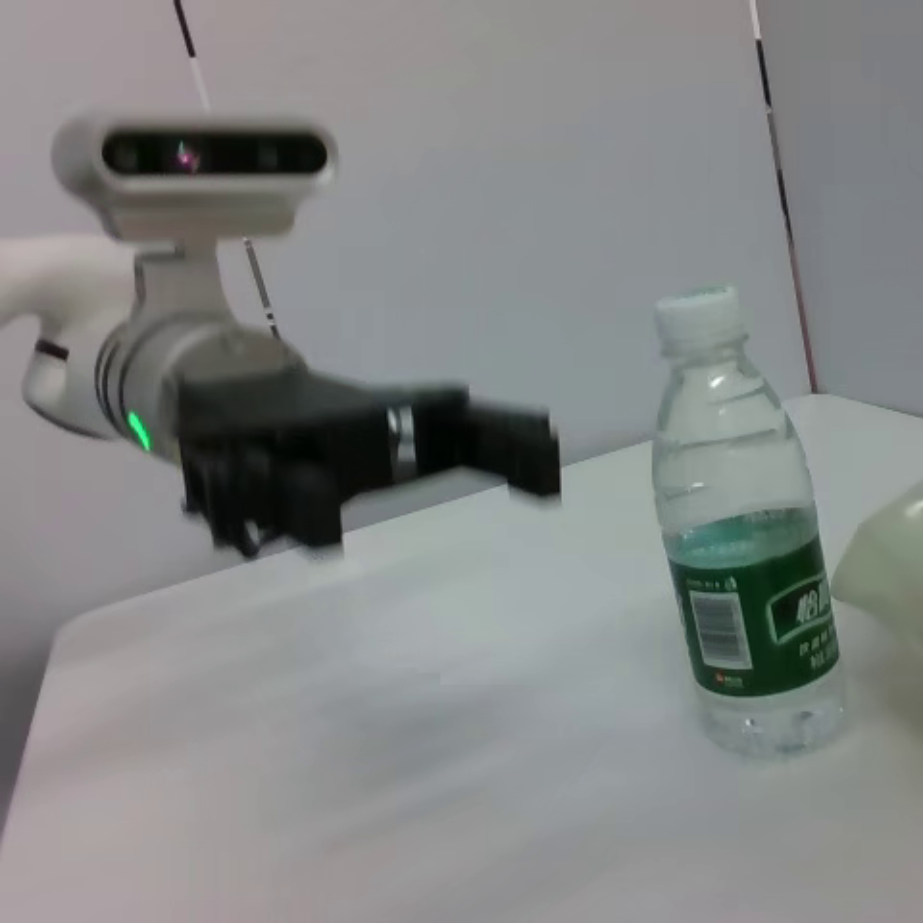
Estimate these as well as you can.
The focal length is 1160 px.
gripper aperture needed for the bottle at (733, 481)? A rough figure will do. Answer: 6 centimeters
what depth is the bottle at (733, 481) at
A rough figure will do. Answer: 42 centimeters
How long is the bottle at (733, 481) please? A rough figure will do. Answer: 18 centimeters
